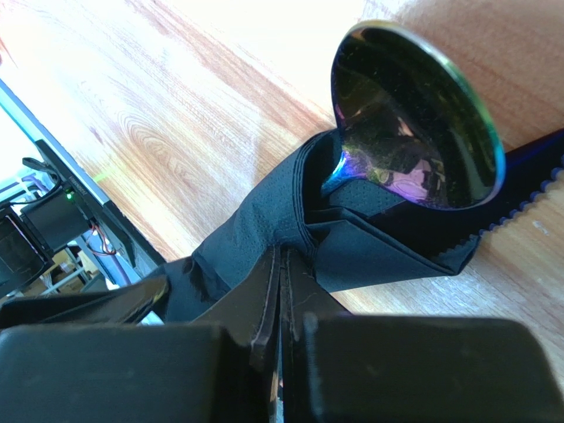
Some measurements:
1. Quick one: the spot at pixel (63, 213) or the spot at pixel (549, 320), which is farther out from the camera?
the spot at pixel (63, 213)
2. How far would I have to move to get from the spot at pixel (154, 158) to the spot at pixel (510, 259) in a straight line? Don't use digits.
nineteen centimetres
3. Looking at this photo, what's the depth of the black paper napkin at pixel (369, 251)? Don't use digits.
eleven centimetres
4. If you measured from the camera, would the thin blue serrated knife at pixel (541, 171) or the spot at pixel (154, 158) be closer?
the thin blue serrated knife at pixel (541, 171)
5. The spot at pixel (510, 259) is further than the spot at pixel (190, 353) by how much? Don't use digits.
six centimetres
6. For this image, determine the depth of the spot at pixel (432, 286). Don't use digits.
eleven centimetres
7. What's the depth to the spot at pixel (533, 116)? Don't use digits.
seven centimetres
8. Could you tell me how far apart the thin blue serrated knife at pixel (541, 171) and the black paper napkin at pixel (369, 251) really are? Don't use digits.
five centimetres
